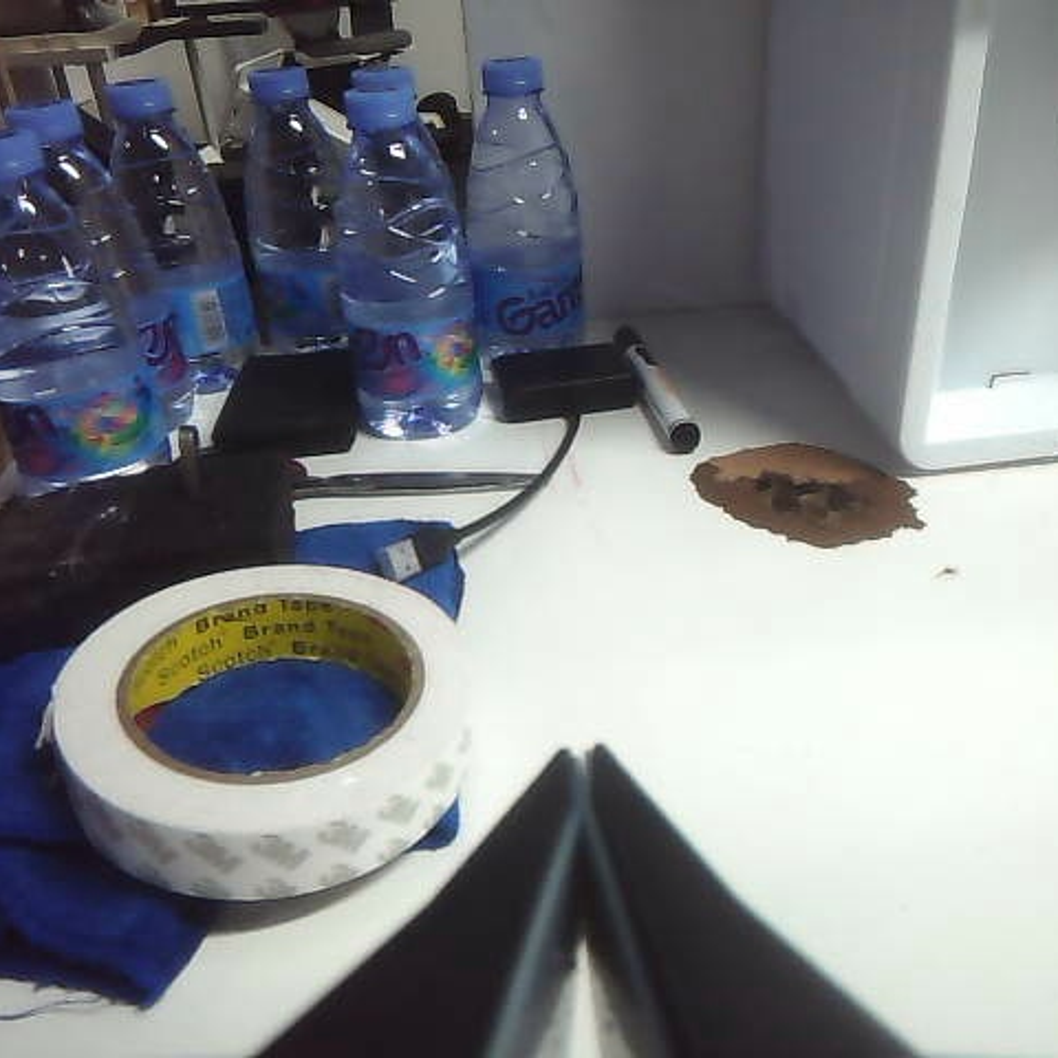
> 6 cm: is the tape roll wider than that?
Yes
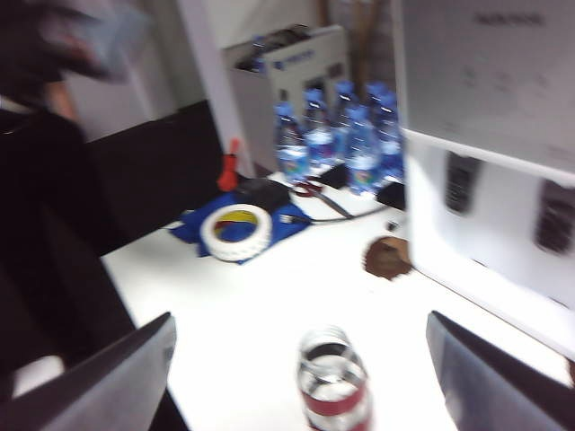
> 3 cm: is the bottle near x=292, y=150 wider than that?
Yes
